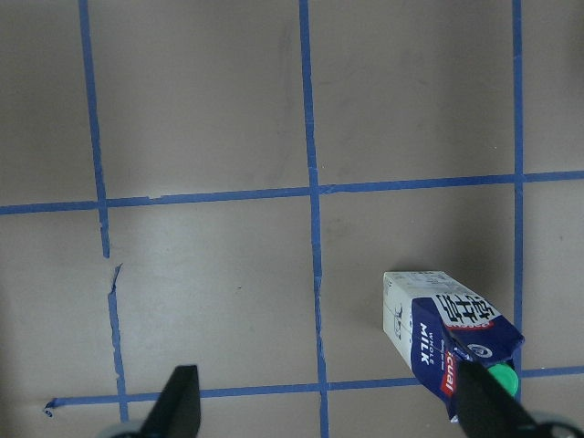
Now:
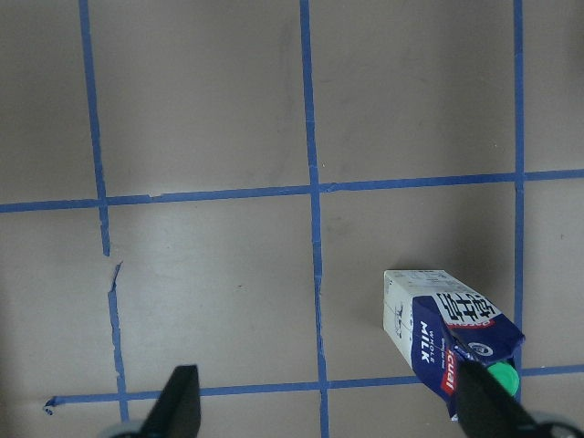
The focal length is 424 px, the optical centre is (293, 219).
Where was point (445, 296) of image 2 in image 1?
[445, 297]
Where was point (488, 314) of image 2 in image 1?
[488, 315]
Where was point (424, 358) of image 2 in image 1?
[424, 359]
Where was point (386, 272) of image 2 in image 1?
[385, 273]
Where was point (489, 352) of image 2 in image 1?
[489, 354]
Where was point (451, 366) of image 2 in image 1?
[450, 367]
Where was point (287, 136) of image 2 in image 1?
[287, 138]
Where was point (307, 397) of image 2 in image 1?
[308, 399]
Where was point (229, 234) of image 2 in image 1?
[229, 236]
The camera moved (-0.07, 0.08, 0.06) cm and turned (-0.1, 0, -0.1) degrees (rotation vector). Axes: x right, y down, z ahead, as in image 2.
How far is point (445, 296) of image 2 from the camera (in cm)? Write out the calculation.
In image 1: (445, 297)
Lens distortion: small
Corrected for the turn = (445, 297) rotated by (0.1, 0, 0.1) degrees = (445, 297)
Shift in y = 297 - 296 = 1 px, too small to triangulate
Depth by eye ≈ 39.3 cm
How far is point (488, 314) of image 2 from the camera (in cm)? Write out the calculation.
In image 1: (488, 315)
Lens distortion: small
Corrected for the turn = (488, 315) rotated by (0.1, 0, 0.1) degrees = (488, 315)
Shift in y = 315 - 314 = 1 px, too small to triangulate
Depth by eye ≈ 36.7 cm
